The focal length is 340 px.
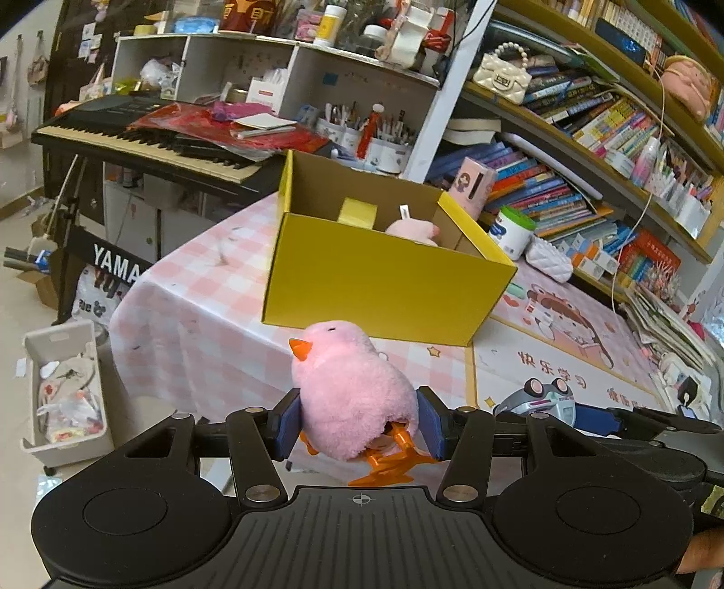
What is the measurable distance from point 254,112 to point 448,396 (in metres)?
0.82

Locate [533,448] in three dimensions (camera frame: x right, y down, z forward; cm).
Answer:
(4.4, 3.5, 7.4)

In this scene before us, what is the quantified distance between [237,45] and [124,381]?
1172mm

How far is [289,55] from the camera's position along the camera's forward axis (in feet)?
2.88

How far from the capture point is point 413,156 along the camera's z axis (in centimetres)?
77.0

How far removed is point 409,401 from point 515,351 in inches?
14.28

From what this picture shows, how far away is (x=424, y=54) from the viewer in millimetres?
673

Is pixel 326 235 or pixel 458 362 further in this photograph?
pixel 458 362

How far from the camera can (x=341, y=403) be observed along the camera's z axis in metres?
0.12

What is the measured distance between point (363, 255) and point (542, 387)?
0.18m

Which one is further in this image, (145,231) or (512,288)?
(145,231)

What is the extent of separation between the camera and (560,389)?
208 mm

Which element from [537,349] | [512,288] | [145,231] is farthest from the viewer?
[145,231]

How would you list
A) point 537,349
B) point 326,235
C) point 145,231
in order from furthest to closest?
point 145,231, point 537,349, point 326,235

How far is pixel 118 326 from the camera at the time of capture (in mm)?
346

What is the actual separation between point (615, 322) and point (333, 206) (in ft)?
2.55

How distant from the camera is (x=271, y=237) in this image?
1.480 feet

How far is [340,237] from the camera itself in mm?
272

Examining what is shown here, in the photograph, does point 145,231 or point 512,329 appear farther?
point 145,231

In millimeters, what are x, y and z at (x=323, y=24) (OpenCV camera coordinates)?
(-105, -754, 638)

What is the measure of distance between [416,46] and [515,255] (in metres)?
0.52

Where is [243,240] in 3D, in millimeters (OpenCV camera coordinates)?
(-159, -97, 423)

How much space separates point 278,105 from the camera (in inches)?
31.16
